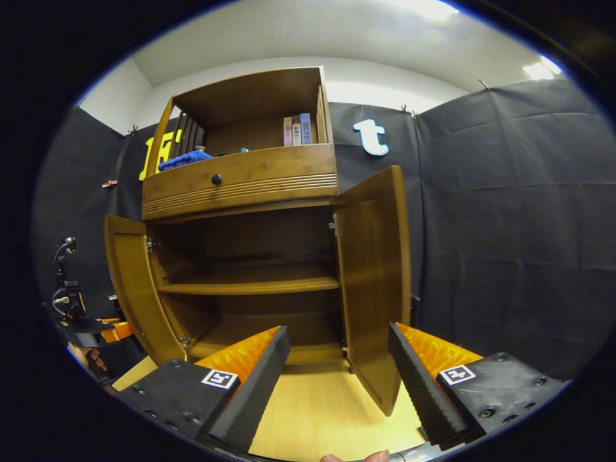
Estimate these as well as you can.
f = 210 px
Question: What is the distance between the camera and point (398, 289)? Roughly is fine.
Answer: Looking through the camera, point (398, 289) is about 201 mm away.

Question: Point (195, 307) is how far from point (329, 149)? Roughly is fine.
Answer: The direct distance between point (329, 149) and point (195, 307) works out to 767 mm.

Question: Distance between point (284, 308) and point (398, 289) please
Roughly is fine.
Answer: Measured point to point, point (284, 308) and point (398, 289) are 768 mm apart.

